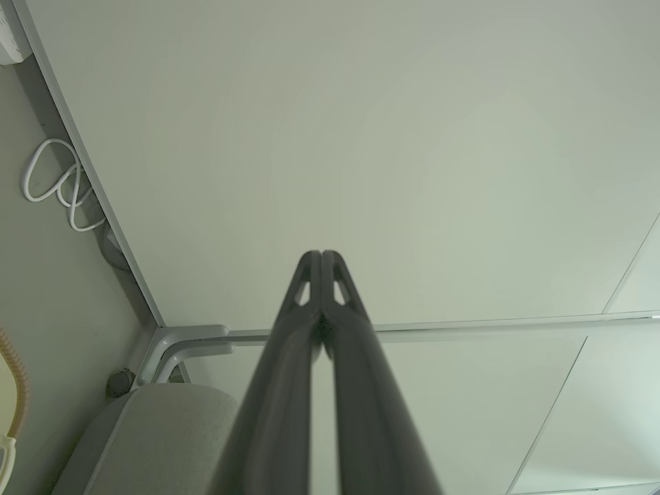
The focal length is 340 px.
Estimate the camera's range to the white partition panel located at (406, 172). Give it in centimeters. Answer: Measured from the camera, the white partition panel located at (406, 172) is 64.8 centimeters away.
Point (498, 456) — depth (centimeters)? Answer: Seen from the camera, point (498, 456) lies at a depth of 133.2 centimeters.
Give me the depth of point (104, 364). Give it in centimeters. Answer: From where the picture was taken, point (104, 364) is about 76.2 centimeters away.
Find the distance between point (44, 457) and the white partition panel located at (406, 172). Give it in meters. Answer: The distance separating point (44, 457) and the white partition panel located at (406, 172) is roughly 0.840 meters.
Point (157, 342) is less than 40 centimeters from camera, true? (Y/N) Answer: N
